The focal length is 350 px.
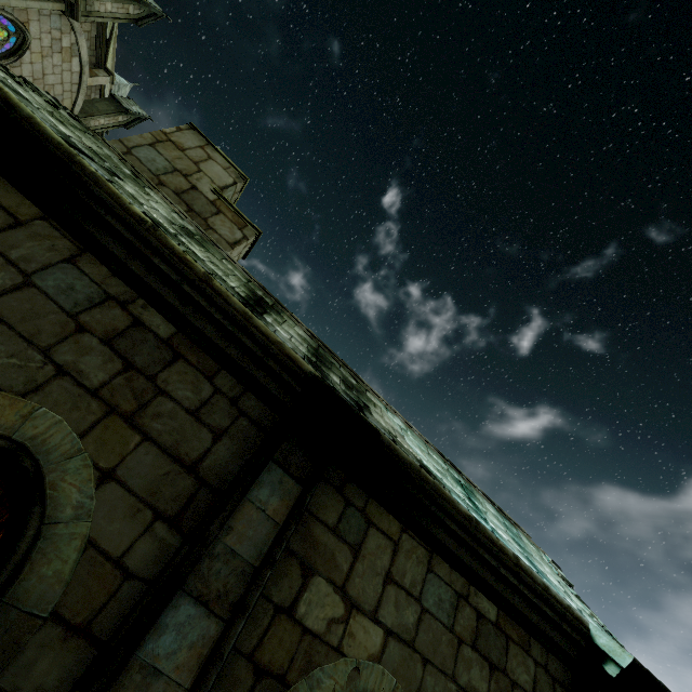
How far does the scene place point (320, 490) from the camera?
281 centimetres

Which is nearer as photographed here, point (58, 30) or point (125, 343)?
point (125, 343)

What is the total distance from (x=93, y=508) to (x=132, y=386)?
762mm

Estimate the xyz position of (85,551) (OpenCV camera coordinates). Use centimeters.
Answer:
(-143, 113, 190)

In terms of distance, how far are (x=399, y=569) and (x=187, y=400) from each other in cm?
221

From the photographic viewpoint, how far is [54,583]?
1772 millimetres

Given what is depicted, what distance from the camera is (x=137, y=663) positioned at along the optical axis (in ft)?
5.64

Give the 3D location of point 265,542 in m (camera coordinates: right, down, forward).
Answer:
(-0.53, 1.29, 2.28)

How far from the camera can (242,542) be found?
7.24 feet

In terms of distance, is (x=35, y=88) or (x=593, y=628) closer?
(x=593, y=628)

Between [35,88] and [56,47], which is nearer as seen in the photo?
[35,88]

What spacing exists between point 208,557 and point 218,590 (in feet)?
0.64

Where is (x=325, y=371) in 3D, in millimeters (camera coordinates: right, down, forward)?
(-245, 311, 4234)

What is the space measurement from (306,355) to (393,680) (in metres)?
2.96

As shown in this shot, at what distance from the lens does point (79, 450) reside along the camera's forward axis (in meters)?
2.06

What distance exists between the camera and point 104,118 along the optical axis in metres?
20.4

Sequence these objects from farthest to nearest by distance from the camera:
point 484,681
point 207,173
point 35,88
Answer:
point 207,173, point 35,88, point 484,681

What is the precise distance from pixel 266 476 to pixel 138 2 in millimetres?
24830

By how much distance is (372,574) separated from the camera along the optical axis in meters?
2.74

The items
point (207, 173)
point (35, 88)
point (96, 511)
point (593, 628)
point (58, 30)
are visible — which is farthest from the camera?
point (58, 30)

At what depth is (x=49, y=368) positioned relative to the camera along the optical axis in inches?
85.0

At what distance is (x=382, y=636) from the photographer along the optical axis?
2.58 metres

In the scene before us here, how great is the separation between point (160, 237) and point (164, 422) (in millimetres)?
1430
